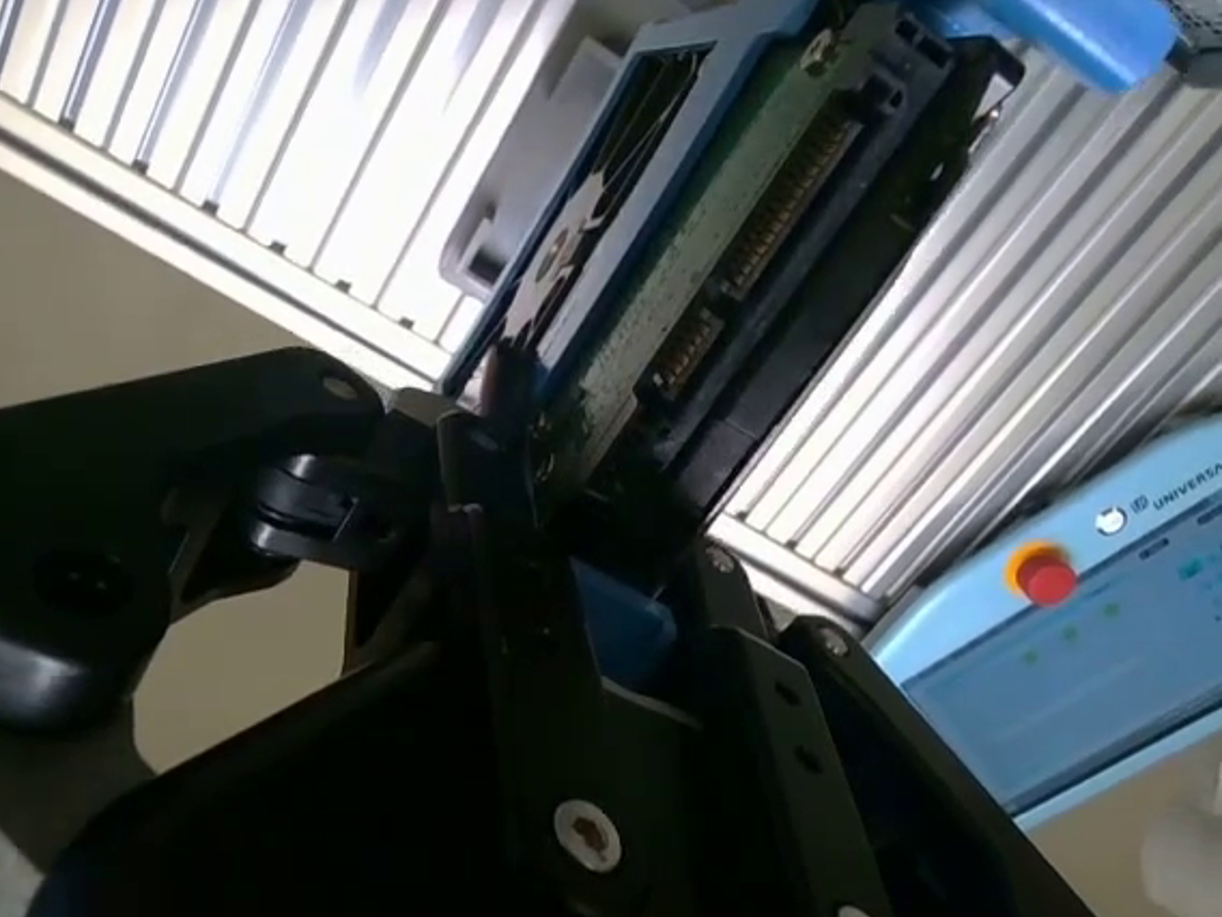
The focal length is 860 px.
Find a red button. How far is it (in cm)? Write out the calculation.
Location: (1046, 577)
Edges: (1026, 559), (1065, 599)
Apparent size = √((1065 - 1026)² + (599 - 559)²) = 56 px
True size ≈ 3.1 cm
Depth = focal length × true size / apparent size = 860 × 3.1 / 56 = 47.6 cm
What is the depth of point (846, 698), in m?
0.11
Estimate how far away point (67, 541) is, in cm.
7.3
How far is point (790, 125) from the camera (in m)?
0.11
